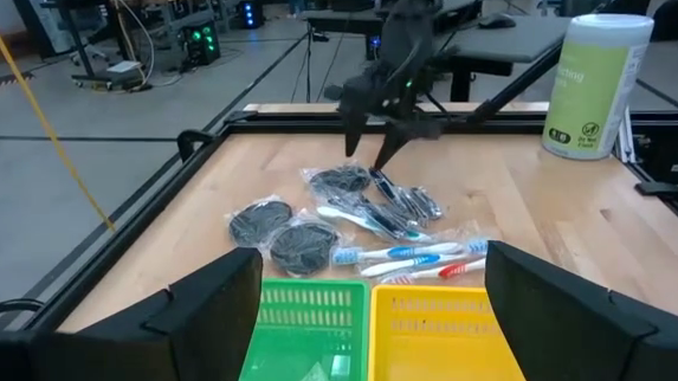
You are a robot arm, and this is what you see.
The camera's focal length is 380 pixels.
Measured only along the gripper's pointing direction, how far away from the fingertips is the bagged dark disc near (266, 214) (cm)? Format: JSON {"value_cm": 39.7}
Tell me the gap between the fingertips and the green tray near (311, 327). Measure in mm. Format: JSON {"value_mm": 295}
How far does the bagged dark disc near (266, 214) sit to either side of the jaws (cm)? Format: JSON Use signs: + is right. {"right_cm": -11.0}
